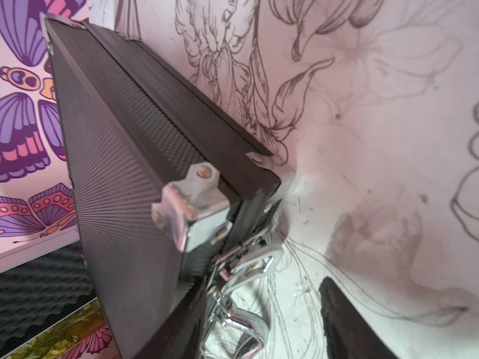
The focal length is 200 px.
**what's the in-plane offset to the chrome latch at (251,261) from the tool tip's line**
left by 0.7cm, up by 0.5cm

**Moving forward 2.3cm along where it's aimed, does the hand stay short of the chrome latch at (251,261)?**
nope

